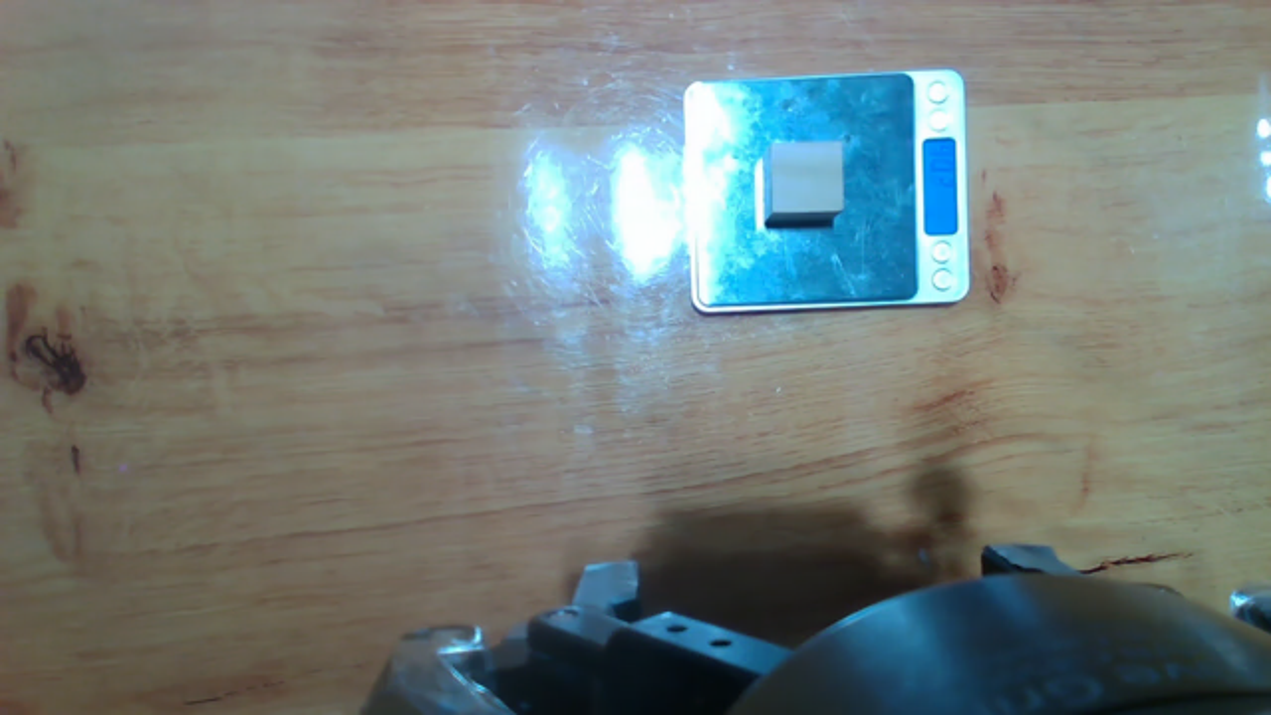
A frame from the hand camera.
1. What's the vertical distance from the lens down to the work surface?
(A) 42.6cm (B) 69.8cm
A
